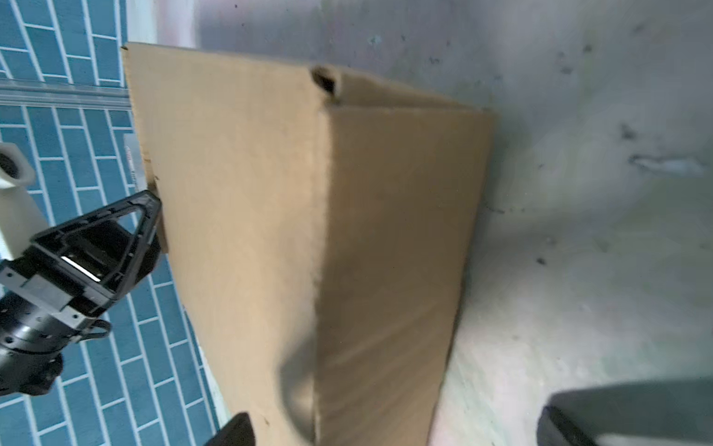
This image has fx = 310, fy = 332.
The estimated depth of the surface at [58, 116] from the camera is 75.1 cm.
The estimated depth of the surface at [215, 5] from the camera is 25.2 cm.
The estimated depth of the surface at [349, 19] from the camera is 13.3 cm.
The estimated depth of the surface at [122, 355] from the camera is 67.6 cm.
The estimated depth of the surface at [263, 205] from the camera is 8.4 cm.
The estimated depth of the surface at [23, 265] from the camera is 25.4 cm.
